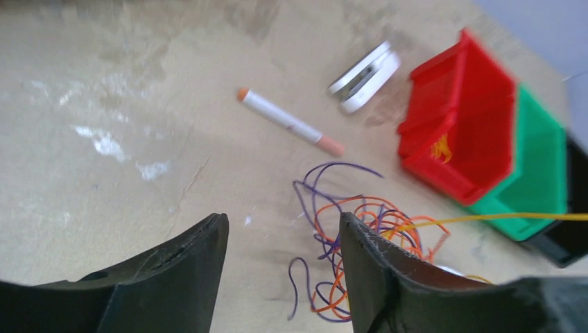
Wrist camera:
1. Looking at the picture, what's the actual width of the small white stapler at (353, 88)?
1: 3.7 cm
2: 21.8 cm
3: 12.1 cm
4: 6.7 cm
1
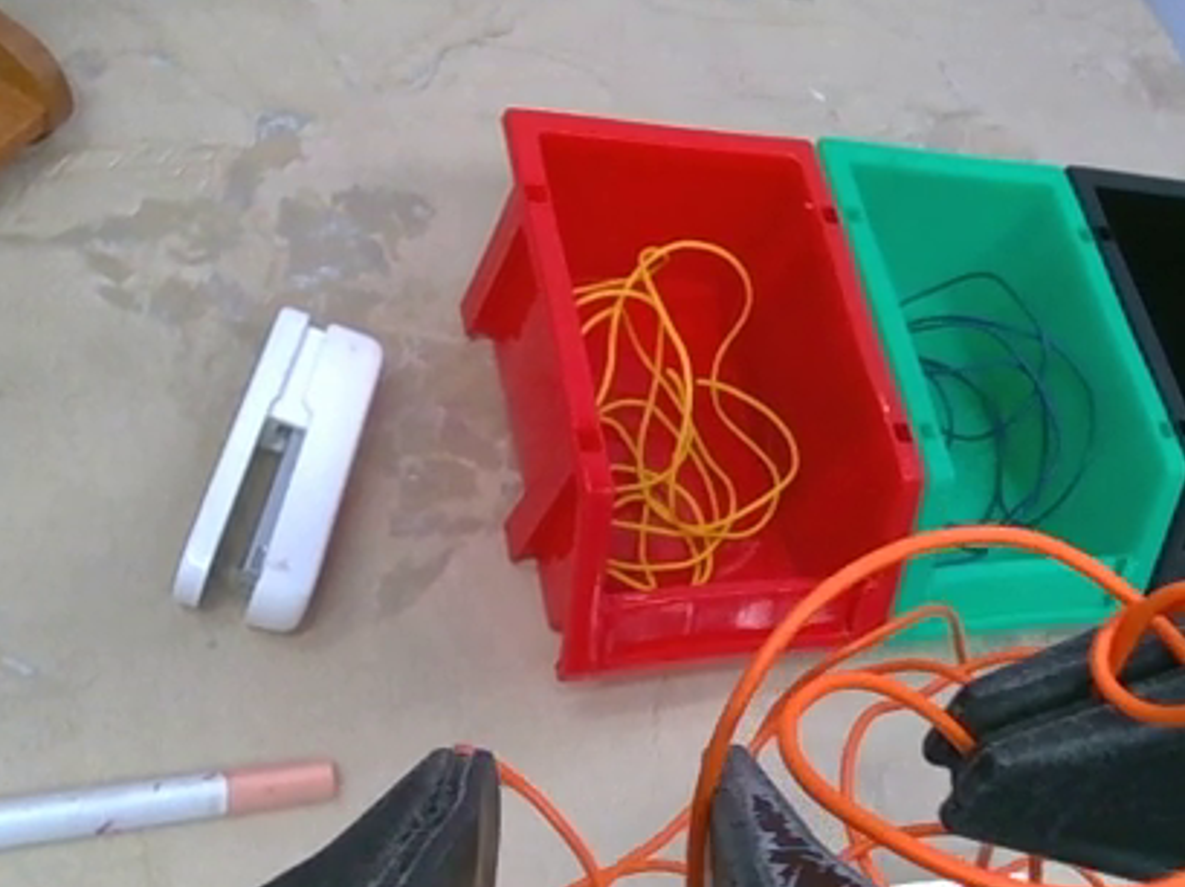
2. Looking at the picture, what's the actual width of the white stapler at (276, 482)?
1: 1.3 cm
2: 3.6 cm
3: 2.2 cm
4: 0.8 cm
2
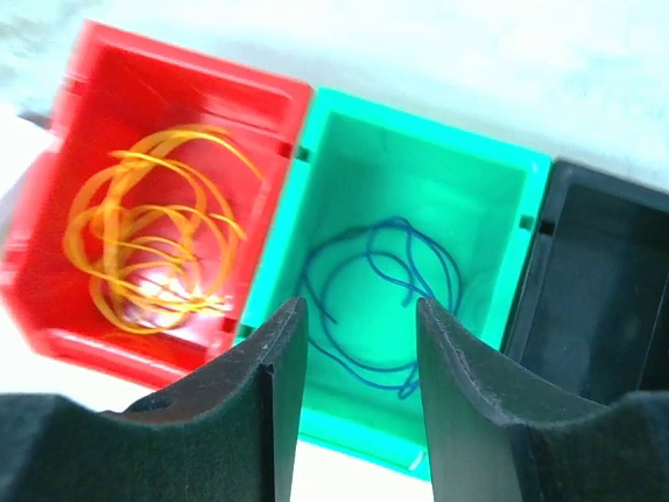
3. Looking at the picture, what's the actual width of the red plastic bin at (145, 85)?
1: 12.0 cm
2: 25.2 cm
3: 52.6 cm
4: 5.8 cm
1
